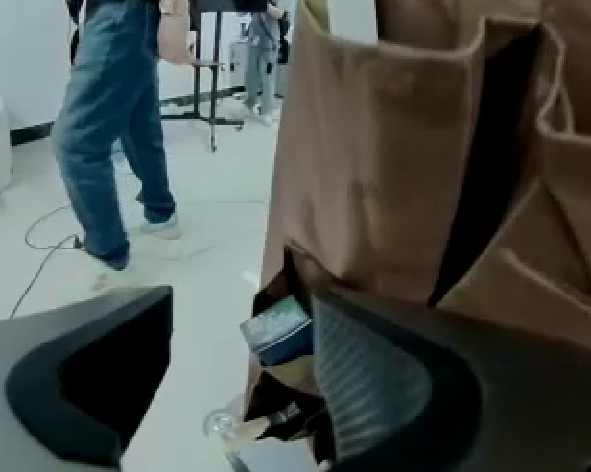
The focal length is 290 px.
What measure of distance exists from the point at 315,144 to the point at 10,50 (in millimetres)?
2365

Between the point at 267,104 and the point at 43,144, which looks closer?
the point at 43,144

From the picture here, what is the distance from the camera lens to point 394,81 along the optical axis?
6.7 cm

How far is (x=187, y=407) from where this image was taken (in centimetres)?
70.7

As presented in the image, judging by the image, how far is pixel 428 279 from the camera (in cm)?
13.6

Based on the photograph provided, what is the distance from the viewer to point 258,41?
81.29 inches

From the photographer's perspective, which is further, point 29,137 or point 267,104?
point 267,104

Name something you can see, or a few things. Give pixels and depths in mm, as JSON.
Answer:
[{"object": "low pocket", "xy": [281, 392], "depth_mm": 381}]

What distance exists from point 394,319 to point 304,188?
11.4 cm

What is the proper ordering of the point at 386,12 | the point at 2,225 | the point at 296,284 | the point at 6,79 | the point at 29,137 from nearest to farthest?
the point at 386,12 < the point at 296,284 < the point at 2,225 < the point at 6,79 < the point at 29,137

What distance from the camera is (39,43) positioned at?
47.26 inches

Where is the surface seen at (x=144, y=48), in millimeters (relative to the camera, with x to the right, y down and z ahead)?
(-391, -478, 578)

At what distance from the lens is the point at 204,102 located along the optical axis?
246.2 cm

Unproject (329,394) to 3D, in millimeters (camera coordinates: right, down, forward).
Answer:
(12, 54, 100)

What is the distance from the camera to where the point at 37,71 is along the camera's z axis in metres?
1.30

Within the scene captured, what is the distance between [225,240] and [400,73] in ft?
3.94

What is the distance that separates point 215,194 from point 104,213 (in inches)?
27.88

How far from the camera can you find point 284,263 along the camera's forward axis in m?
0.23
